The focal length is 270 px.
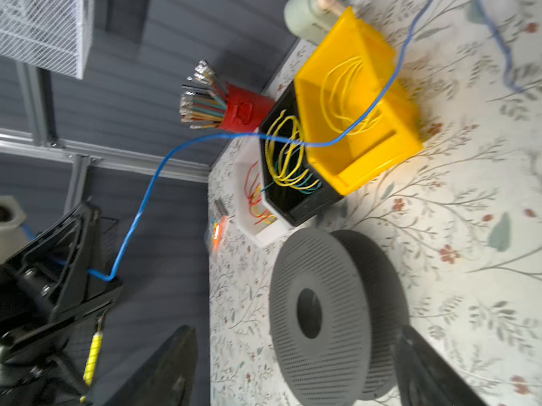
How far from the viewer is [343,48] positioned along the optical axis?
0.347m

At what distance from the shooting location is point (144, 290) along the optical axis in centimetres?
83.7

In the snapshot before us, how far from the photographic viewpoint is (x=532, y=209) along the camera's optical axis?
8.03 inches

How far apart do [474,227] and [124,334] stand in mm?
842

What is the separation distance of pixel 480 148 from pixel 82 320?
1.316 feet

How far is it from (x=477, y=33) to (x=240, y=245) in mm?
602

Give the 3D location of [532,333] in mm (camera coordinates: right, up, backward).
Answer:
(207, -96, -201)

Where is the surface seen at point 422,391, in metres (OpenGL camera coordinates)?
(0.042, -0.048, -0.074)

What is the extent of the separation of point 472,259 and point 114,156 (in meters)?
0.960

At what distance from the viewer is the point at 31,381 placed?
0.268 metres

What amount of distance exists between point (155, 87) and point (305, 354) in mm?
648

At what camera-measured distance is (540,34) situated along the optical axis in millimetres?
204

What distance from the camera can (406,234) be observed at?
0.304 m

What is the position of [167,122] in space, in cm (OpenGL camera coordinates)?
(-29.5, 22.0, -81.2)

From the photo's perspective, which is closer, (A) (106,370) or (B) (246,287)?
(B) (246,287)

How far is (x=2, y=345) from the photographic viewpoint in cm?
21.9

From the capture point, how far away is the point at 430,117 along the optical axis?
0.286 m

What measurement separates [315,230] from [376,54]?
8.27 inches

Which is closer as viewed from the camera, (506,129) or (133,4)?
(506,129)

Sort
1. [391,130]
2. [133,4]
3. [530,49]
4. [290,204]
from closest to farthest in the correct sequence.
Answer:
[530,49] < [391,130] < [290,204] < [133,4]

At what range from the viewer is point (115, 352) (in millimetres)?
761

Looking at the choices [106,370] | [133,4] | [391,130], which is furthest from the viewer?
[106,370]

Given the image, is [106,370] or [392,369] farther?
[106,370]
